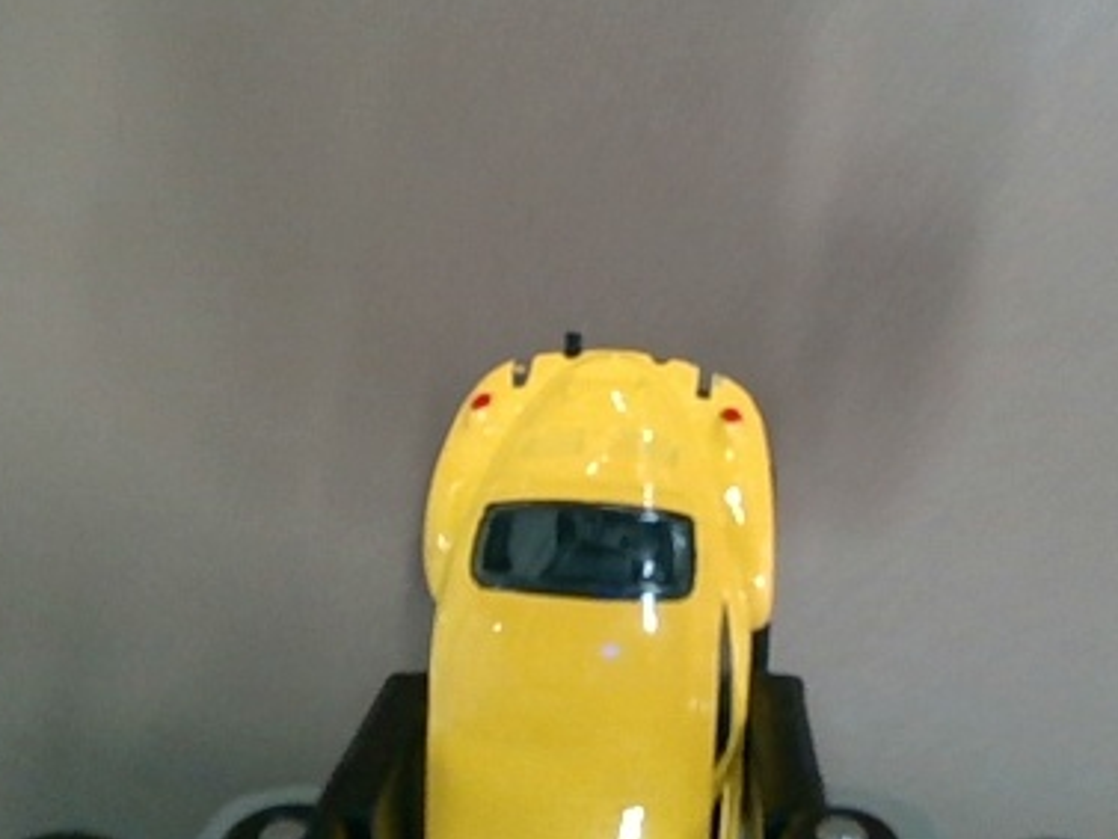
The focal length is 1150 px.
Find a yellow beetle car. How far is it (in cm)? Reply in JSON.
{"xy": [597, 520], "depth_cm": 13.7}
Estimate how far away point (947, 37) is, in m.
0.181
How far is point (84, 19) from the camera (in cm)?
18.7
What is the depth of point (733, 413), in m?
0.153
